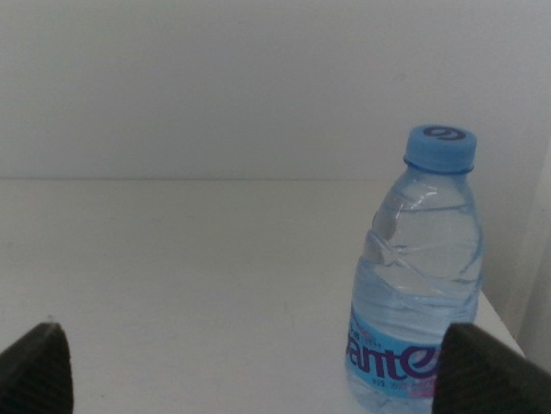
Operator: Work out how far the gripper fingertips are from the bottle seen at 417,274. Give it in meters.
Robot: Approx. 0.198 m
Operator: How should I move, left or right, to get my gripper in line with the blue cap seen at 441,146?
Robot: Right
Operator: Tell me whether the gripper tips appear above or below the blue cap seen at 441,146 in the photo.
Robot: Below
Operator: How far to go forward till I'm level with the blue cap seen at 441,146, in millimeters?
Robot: Approx. 166 mm
